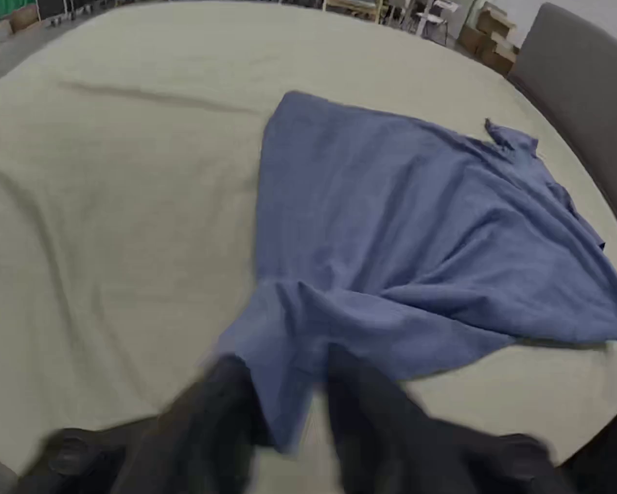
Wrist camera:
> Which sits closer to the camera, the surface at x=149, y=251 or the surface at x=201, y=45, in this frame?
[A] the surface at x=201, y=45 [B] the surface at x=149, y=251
[B]
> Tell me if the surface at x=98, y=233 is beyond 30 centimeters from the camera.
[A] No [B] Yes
[A]
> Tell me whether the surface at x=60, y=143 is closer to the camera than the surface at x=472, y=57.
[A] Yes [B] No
[A]
